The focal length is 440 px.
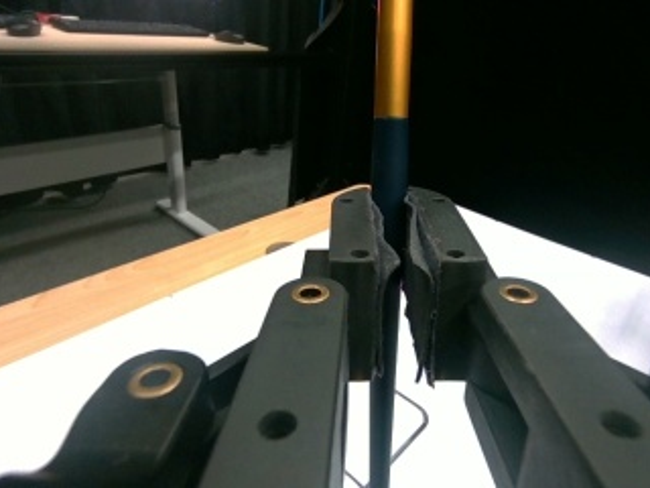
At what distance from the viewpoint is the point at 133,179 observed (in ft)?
7.295

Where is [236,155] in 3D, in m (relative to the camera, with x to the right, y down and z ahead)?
(-0.513, -0.519, 2.636)

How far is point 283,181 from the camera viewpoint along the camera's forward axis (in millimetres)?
2338

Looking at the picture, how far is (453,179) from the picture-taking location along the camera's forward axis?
1.118 m

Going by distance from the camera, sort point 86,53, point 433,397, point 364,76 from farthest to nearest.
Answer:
point 364,76 > point 86,53 > point 433,397

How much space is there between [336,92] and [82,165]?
2.989 ft

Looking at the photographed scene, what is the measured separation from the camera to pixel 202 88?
2.227m

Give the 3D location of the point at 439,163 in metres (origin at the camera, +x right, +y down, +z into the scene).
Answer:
(0.305, -0.212, 1.148)

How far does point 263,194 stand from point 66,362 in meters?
1.886

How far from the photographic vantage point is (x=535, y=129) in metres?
0.910

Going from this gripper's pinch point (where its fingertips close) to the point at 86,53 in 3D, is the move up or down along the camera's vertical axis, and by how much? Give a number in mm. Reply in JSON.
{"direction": "up", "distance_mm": 399}

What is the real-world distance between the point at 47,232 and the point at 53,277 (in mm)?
327

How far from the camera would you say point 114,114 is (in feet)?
6.294

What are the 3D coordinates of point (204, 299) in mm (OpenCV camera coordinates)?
(-104, 48, 391)

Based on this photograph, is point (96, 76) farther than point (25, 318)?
Yes

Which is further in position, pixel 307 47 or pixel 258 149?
pixel 258 149

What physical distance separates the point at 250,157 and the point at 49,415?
246.8 centimetres

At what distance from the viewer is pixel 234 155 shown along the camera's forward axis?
262.9 centimetres

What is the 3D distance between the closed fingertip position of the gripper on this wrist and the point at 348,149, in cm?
136.4

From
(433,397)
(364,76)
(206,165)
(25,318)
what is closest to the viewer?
(433,397)

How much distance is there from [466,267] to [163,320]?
0.330m

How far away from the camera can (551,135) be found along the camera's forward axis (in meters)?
0.882

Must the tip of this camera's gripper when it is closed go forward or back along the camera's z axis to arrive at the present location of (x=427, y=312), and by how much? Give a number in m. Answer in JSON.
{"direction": "back", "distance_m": 0.027}

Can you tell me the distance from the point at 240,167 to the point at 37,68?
61.62 inches

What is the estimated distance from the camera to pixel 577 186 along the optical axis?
0.856 meters

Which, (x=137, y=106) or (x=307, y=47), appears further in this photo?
(x=137, y=106)

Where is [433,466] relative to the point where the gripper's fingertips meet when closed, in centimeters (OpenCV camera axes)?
(5.3, 13.9, 15.4)
